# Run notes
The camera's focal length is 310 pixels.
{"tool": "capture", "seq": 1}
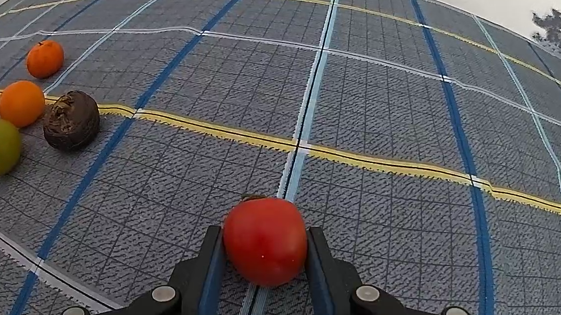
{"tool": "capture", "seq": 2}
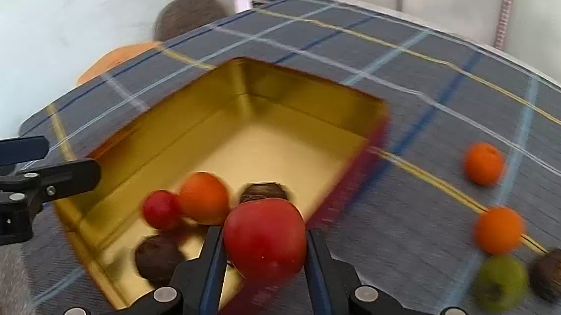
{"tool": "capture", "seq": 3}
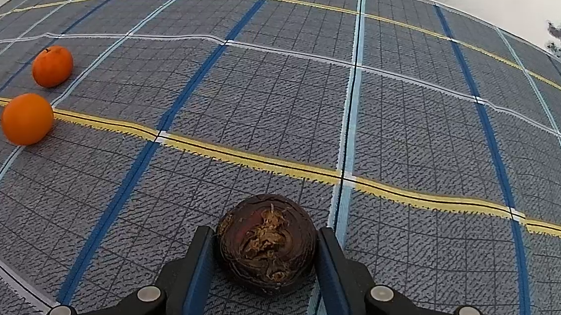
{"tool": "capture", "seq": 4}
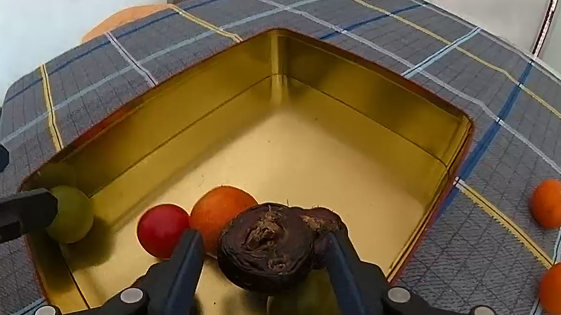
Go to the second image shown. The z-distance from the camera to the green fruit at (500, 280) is 5.0 inches.
